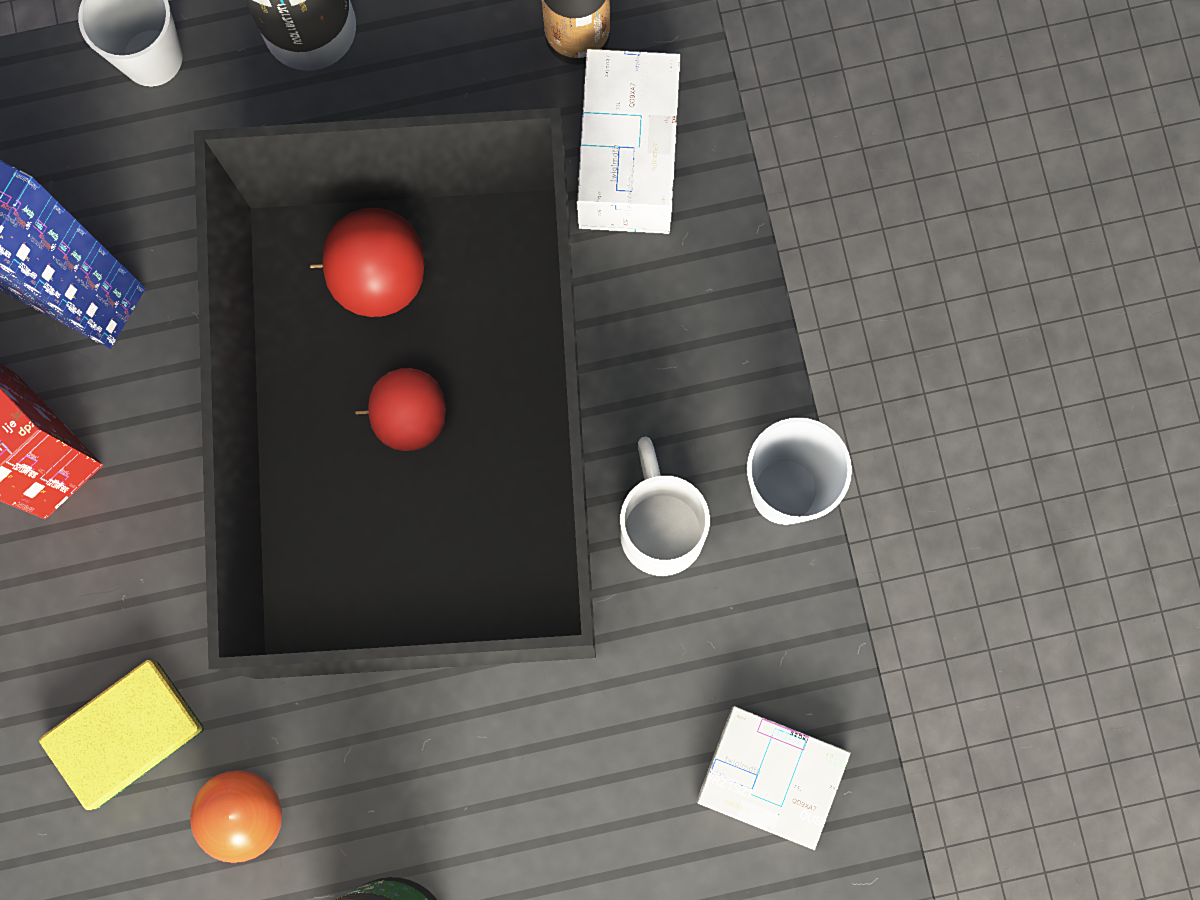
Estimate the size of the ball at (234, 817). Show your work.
Actual size ≈ 6.5 cm
Edge pixels: (203, 849), (268, 784)
Size in pixels = √((268 − 203)² + (849 − 784)²) = 92 px
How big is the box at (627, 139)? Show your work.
Actual size ≈ 13.8 cm
Edge pixels: (623, 230), (632, 51)
Size in pixels = √((632 − 623)² + (230 − 51)²) = 179 px
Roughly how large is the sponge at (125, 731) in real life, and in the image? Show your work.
Actual size ≈ 10.5 cm
Edge pixels: (64, 776), (179, 692)
Size in pixels = √((179 − 64)² + (776 − 692)²) = 142 px
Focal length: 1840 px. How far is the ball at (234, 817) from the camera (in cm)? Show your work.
Depth = focal length × actual size ÷ size in pixels = 1840 × 6.5 ÷ 92 = 130.0 cm
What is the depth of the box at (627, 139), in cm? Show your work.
Depth = focal length × actual size ÷ size in pixels = 1840 × 13.8 ÷ 179 = 141.9 cm
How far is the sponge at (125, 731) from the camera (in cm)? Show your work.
Depth = focal length × actual size ÷ size in pixels = 1840 × 10.5 ÷ 142 = 136.1 cm
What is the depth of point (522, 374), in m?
1.45
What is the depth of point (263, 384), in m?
1.45
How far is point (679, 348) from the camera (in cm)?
145.1
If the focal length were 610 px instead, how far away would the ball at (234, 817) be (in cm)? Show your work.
Depth = focal length × actual size ÷ size in pixels = 610 × 6.5 ÷ 92 = 43.1 cm
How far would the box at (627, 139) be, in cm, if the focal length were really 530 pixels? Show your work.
Depth = focal length × actual size ÷ size in pixels = 530 × 13.8 ÷ 179 = 40.9 cm
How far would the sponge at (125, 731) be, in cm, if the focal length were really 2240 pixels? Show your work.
Depth = focal length × actual size ÷ size in pixels = 2240 × 10.5 ÷ 142 = 165.6 cm
